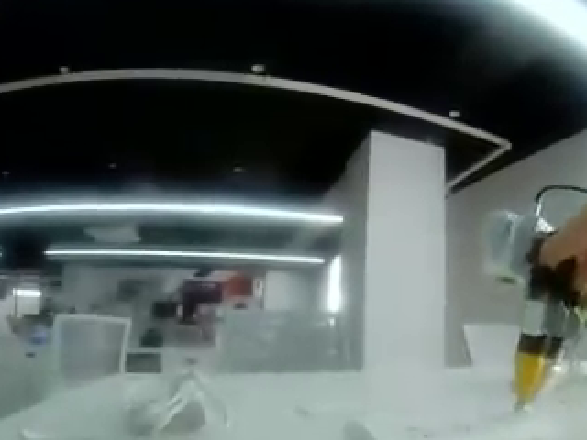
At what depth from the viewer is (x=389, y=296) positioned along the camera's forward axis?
3453 mm

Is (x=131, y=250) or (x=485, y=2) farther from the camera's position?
(x=131, y=250)

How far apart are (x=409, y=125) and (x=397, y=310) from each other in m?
1.744

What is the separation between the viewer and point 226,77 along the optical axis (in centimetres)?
307.2

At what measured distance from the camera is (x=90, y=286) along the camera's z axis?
4.342 m

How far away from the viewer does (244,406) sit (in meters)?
0.492

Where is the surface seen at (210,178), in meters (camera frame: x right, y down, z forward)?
(-1.018, -0.523, 4.633)

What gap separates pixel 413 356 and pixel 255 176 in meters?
2.699

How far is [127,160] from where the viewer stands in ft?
13.871

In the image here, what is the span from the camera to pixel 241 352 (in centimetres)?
141.0

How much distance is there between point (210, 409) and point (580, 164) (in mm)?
3061

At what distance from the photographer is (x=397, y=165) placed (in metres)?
3.749

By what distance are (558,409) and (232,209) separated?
4478mm

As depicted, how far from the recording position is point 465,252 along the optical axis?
12.815 feet

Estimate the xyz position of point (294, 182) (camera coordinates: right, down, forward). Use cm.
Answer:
(-0.1, -44.6, 464.5)

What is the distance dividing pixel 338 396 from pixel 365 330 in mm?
2934

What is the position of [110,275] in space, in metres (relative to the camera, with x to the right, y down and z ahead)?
(-2.293, 0.530, 4.421)

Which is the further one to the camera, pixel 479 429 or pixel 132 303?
pixel 132 303

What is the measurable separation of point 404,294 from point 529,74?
224.9cm

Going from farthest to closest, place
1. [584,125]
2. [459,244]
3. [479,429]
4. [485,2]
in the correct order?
[459,244]
[584,125]
[485,2]
[479,429]

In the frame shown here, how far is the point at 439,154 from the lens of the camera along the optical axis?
3.880 m

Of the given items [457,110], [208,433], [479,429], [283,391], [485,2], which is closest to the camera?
[479,429]

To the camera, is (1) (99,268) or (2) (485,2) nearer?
(2) (485,2)
